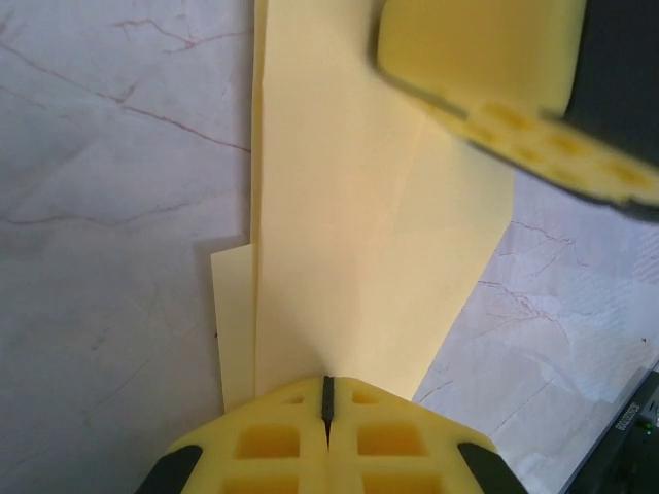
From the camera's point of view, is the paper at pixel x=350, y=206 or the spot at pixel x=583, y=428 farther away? the spot at pixel x=583, y=428
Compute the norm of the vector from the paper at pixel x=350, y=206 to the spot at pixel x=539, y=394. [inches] 6.3 in
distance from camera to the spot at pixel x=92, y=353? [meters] 0.061 m
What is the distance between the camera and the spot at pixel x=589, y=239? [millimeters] 197 mm
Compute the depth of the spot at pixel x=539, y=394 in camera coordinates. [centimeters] 19.0 cm
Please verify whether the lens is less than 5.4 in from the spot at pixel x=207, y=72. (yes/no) yes
